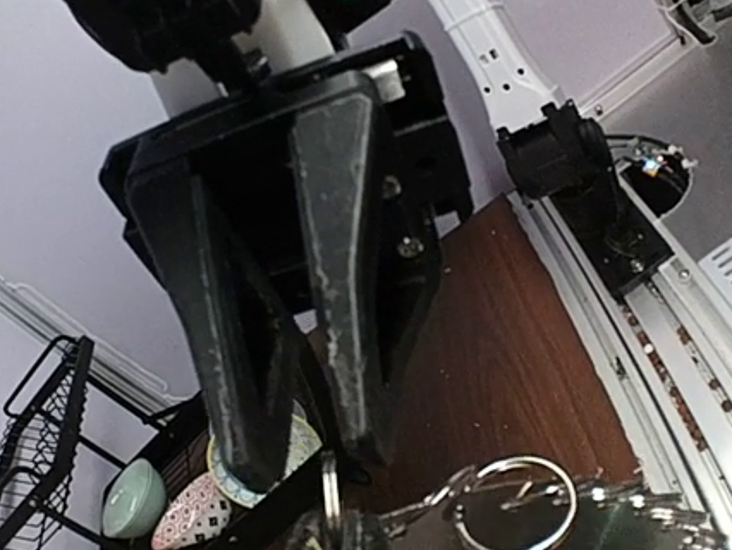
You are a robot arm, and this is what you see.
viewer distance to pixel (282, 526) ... 56 cm.
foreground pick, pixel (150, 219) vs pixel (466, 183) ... Pixel (150, 219).
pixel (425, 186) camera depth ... 17 cm.
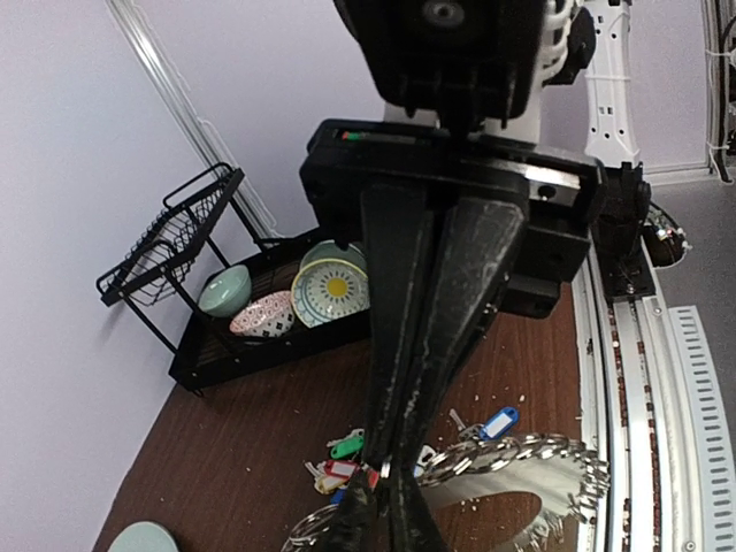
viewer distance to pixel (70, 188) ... 52 cm.
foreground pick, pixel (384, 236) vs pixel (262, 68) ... Pixel (384, 236).
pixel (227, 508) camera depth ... 43 cm.
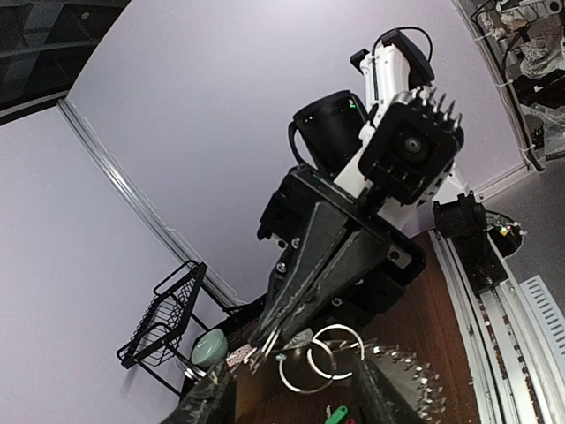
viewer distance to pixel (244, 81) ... 64 cm.
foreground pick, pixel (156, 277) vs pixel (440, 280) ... Pixel (440, 280).
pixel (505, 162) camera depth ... 60 cm.
